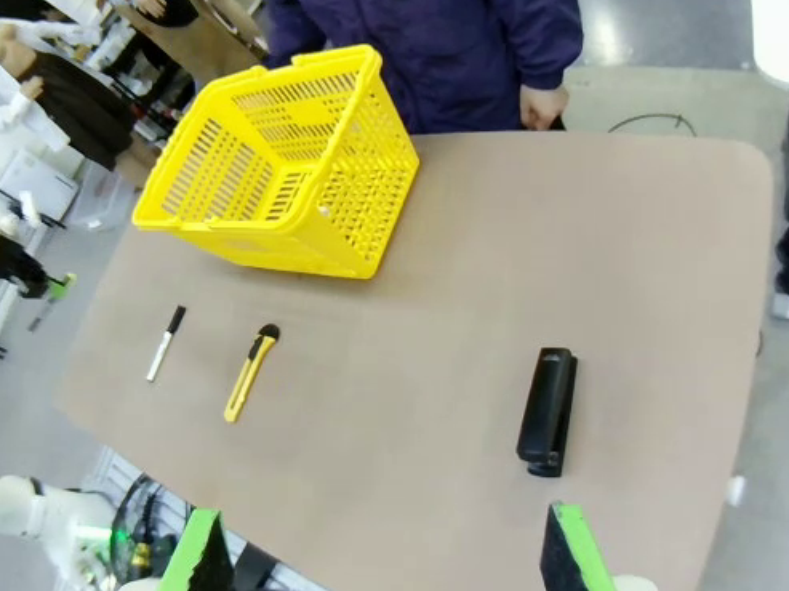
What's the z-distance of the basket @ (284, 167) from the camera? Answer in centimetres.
91.0 centimetres

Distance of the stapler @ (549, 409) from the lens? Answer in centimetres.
50.0 centimetres

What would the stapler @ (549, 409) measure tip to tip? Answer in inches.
4.8 inches

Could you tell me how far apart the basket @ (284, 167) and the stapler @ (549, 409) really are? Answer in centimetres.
61.6 centimetres

